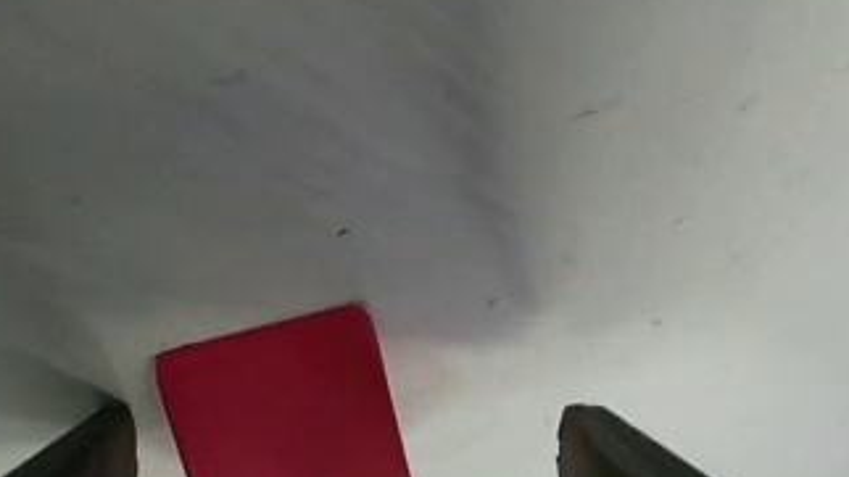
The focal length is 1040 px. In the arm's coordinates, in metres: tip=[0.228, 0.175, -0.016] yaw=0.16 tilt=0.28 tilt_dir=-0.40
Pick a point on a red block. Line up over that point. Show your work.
Red block: at (283, 422)
Where the gripper would land: (356, 399)
Gap right in the picture ~ -0.011 m
Gap up in the picture ~ 0.013 m, after correcting for the viewing angle (in raw pixels, the point is below the landing spot)
Picture right, in the arm's axes = (cos(yaw), sin(yaw)) = (cos(0.16), sin(0.16)) = (0.987, 0.159)
Picture up, in the arm's axes = (-sin(yaw), cos(yaw)) = (-0.159, 0.987)
Move = gap right * picture right + gap up * picture up = -0.011 * (0.987, 0.159) + 0.013 * (-0.159, 0.987) = (-0.013, 0.011) m
Target = tip + move = (0.228, 0.175) + (-0.013, 0.011) = (0.215, 0.186) m
Distance to move = sqrt((-0.013)**2 + 0.011**2) = 0.017 m
Lined up before the move (within 0.02 m)? 0.017 < 0.02, so yes
